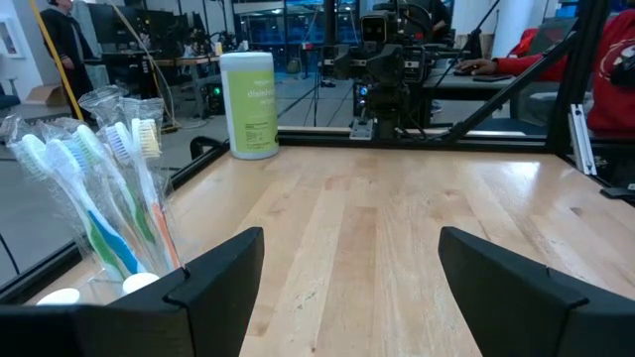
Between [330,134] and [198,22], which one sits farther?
[198,22]

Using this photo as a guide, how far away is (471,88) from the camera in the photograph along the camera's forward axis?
3.841 ft

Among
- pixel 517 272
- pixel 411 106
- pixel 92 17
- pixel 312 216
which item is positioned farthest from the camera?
pixel 92 17

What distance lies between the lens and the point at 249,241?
0.092 m

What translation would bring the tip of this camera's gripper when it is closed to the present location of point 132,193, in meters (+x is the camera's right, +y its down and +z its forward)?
(-0.162, -0.009, 0.150)

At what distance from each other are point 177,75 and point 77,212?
493.9cm

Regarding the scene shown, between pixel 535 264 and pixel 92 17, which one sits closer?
pixel 535 264

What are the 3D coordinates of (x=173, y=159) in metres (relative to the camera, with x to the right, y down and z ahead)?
(-1.442, -0.220, 3.144)

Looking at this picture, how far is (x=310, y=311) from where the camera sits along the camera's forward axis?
11.90 inches

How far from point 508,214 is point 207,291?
19.22 inches

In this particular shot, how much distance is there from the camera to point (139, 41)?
152.12 inches

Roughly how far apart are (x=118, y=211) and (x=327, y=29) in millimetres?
1233

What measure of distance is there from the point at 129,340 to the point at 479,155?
740 mm

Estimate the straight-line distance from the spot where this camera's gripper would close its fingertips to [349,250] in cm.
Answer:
28.9

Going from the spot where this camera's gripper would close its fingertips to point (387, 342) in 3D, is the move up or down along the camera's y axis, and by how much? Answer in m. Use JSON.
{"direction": "down", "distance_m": 0.117}

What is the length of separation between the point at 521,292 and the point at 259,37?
5.850m

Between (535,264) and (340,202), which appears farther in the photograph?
(340,202)

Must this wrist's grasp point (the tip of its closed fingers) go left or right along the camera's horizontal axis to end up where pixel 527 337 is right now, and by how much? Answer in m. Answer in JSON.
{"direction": "right", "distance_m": 0.033}

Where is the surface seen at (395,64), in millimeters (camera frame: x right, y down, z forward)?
(123, -191, 525)

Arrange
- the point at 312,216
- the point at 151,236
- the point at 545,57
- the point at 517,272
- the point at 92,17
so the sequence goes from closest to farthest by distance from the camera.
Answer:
the point at 517,272, the point at 151,236, the point at 312,216, the point at 545,57, the point at 92,17

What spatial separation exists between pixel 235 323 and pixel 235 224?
381 mm

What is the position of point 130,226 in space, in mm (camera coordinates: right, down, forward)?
(-155, 37, 261)

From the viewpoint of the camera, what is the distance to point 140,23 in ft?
13.108

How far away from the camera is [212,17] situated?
5.040 meters

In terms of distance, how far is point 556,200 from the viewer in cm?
49.1

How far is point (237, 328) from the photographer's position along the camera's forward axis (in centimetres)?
8.5

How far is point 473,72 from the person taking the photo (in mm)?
1301
